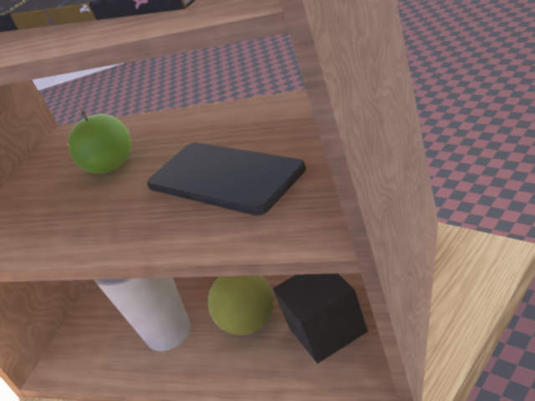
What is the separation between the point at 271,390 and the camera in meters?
0.584

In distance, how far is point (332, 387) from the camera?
567mm

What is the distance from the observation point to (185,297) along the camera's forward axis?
723 mm

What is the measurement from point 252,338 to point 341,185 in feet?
0.992

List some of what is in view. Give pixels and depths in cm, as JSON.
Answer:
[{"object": "ball", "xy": [241, 303], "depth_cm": 60.8}]

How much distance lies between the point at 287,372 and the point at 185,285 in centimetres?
19.6

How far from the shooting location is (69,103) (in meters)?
3.139

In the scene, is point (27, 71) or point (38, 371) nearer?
point (27, 71)

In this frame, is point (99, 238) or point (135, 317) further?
point (135, 317)

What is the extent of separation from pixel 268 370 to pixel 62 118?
2.659 metres

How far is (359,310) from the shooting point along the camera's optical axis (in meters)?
0.586

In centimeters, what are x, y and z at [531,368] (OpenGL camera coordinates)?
(51.9, -33.1, -124.4)

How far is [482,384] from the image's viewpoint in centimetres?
124.9

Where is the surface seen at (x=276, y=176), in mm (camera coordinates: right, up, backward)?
(7, 20, -519)

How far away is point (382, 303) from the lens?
0.445 meters

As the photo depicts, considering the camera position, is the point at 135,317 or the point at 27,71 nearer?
the point at 27,71

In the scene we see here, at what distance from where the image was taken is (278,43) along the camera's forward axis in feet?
9.622

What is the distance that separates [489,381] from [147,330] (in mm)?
857
